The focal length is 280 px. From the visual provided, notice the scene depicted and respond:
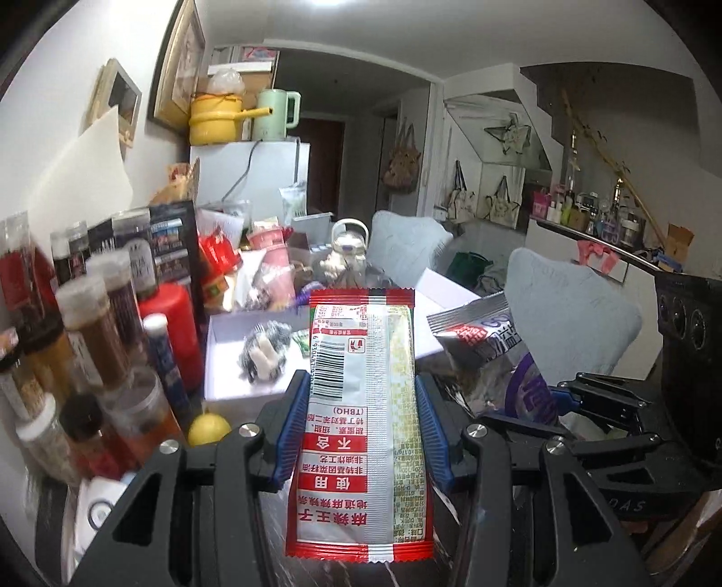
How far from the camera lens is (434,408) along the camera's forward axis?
93 mm

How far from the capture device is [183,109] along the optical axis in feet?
2.21

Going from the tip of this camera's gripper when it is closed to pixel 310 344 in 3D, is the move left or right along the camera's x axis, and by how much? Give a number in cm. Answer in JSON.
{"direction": "left", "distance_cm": 2.3}

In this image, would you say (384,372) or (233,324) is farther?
(233,324)

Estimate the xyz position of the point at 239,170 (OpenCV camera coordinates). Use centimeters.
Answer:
(-48.2, -54.2, 94.4)

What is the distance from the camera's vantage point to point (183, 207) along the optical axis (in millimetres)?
388

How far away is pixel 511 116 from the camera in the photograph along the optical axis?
191.6cm

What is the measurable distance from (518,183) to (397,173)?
128.7 centimetres

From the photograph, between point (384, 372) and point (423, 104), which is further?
point (423, 104)

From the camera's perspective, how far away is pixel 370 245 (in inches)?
42.85

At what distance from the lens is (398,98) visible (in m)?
2.18

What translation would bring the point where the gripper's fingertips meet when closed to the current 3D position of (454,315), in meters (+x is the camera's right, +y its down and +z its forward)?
(0.050, -0.029, 0.009)

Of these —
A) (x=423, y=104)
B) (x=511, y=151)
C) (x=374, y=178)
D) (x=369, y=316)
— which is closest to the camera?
(x=369, y=316)

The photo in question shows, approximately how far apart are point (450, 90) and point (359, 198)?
214.7 cm

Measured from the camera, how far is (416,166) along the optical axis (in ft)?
6.95

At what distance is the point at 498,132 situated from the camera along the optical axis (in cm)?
198.9

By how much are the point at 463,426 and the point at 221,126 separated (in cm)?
117.7

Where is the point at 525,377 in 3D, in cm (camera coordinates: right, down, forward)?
(8.7, 3.8, 12.3)

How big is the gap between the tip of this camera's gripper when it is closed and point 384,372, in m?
0.01

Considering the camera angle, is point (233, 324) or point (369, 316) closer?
point (369, 316)

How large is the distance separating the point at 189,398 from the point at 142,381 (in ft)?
0.45

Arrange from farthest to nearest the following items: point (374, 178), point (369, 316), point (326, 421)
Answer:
point (374, 178) → point (369, 316) → point (326, 421)

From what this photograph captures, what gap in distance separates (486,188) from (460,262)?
82.0 cm

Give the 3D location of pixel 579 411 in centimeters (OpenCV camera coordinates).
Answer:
(14.0, 6.7, 12.5)

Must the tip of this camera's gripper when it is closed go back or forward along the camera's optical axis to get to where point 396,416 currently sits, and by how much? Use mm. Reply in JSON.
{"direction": "back", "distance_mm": 22}

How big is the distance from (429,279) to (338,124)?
3.86m

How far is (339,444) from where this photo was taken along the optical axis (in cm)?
10.0
